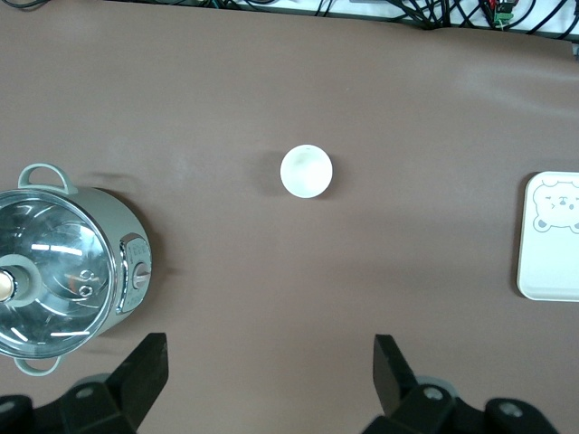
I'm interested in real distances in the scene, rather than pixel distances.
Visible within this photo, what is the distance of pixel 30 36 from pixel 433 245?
2.548ft

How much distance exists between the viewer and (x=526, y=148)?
0.59 metres

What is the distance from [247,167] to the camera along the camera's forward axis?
23.74 inches

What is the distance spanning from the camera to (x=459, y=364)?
0.62 m

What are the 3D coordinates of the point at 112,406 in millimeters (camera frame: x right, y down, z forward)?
(-50, 51, 96)

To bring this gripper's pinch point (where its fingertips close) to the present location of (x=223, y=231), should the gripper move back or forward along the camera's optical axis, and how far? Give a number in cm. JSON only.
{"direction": "forward", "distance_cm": 44.8}

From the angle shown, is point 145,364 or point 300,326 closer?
point 145,364

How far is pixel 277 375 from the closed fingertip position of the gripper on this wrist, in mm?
513

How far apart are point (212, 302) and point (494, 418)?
572mm

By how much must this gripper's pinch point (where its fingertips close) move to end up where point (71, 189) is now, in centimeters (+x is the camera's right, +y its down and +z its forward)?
(-30.6, -10.7, 33.4)

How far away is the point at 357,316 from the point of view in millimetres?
618

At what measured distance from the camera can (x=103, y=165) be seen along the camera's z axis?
60.7 cm

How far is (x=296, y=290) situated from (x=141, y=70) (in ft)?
1.52

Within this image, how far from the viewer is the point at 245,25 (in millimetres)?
585

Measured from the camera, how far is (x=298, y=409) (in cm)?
63.2

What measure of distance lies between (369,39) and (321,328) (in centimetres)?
50.3

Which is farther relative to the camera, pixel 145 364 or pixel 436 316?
pixel 436 316

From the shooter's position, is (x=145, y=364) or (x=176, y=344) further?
(x=176, y=344)

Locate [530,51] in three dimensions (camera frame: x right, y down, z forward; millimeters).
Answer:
(397, -282, 579)

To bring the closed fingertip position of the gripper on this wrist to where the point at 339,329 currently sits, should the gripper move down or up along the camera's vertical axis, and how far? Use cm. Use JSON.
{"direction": "down", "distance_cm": 13.0}

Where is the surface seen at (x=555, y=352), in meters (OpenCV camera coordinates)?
(0.467, 0.233, 0.616)

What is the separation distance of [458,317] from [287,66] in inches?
20.75

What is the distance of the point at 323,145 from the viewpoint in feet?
1.96

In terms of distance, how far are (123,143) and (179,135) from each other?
0.10m

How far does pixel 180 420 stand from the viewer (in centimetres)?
63.8
